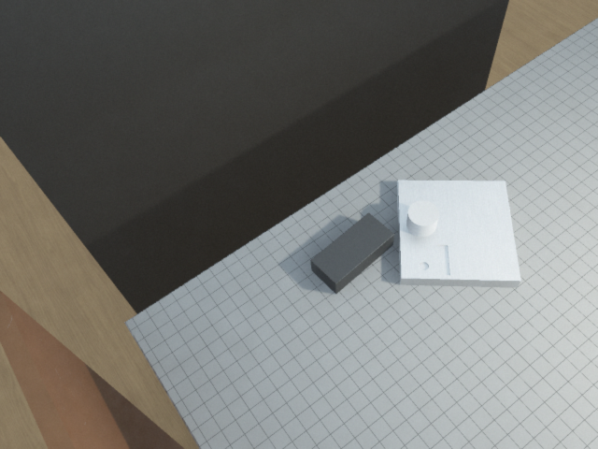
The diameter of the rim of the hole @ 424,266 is 0.5 in.
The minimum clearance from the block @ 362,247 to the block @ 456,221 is 0.3 in.
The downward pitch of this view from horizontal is 57°.
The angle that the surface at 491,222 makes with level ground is 0°.
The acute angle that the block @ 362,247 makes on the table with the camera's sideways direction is 42°.
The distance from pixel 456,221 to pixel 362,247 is 5.5 in.
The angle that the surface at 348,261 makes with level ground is 0°.
